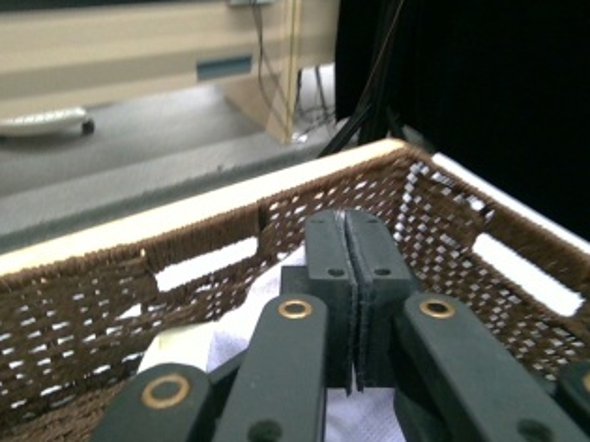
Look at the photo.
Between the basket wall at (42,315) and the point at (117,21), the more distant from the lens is the point at (117,21).
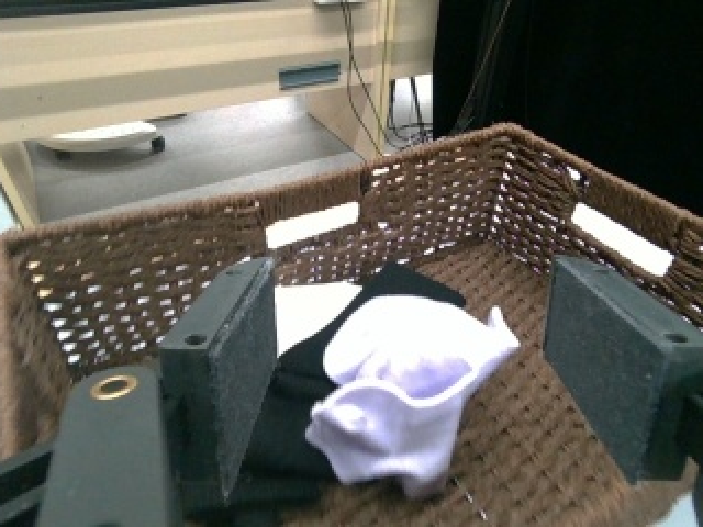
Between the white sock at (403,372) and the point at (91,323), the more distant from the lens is the point at (91,323).
